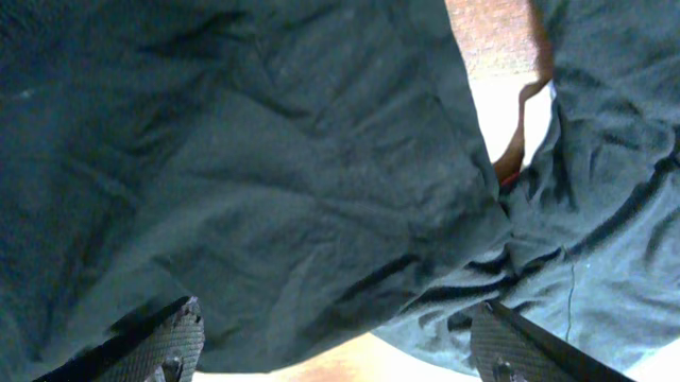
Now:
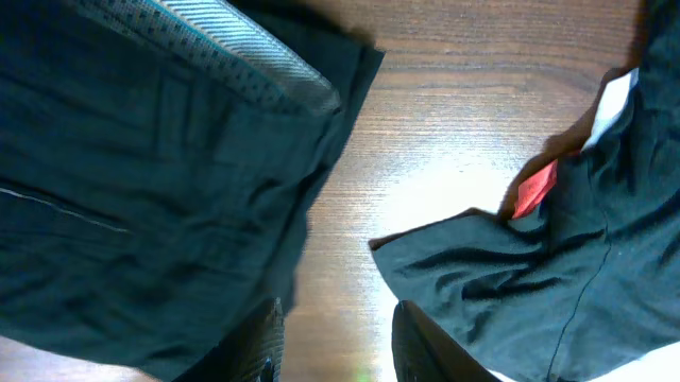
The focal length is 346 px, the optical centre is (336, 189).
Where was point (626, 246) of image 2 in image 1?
[590, 259]
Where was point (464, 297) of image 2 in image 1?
[451, 329]
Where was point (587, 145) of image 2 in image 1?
[523, 167]
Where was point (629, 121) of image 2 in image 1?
[558, 136]
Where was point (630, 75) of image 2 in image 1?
[548, 89]
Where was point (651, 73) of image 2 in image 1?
[563, 86]
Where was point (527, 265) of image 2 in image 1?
[498, 293]
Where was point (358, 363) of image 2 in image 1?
out of view
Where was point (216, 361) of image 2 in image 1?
on the gripper
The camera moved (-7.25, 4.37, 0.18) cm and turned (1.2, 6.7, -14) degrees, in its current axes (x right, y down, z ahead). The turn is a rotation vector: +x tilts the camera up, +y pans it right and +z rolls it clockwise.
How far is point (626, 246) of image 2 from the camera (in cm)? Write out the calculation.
Same point in image 1: (590, 259)
Lens distortion: small
With the camera's turn undone = (590, 259) rotated by (-1.2, -6.7, 14) degrees = (511, 312)
Disparity in x = 511 − 626 = -115 px
Pixels from centre = 511 − 336 = 175 px
Depth = (focal length × move right − pixels from centre × move ahead) ÷ disparity = (346 × (-7.25) − 175 × 0.18) ÷ (-115) = (-2508.5 − 31.5) ÷ (-115) = -2540 ÷ (-115) = 22.1 cm
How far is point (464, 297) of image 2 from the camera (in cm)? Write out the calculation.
Same point in image 1: (451, 329)
Lens distortion: small
With the camera's turn undone = (451, 329) rotated by (-1.2, -6.7, 14) degrees = (372, 352)
Disparity in x = 372 − 464 = -92 px
Pixels from centre = 372 − 336 = 36 px
Depth = (focal length × move right − pixels from centre × move ahead) ÷ disparity = (346 × (-7.25) − 36 × 0.18) ÷ (-92) = (-2508.5 − 6.48) ÷ (-92) = -2514.98 ÷ (-92) = 27.3 cm
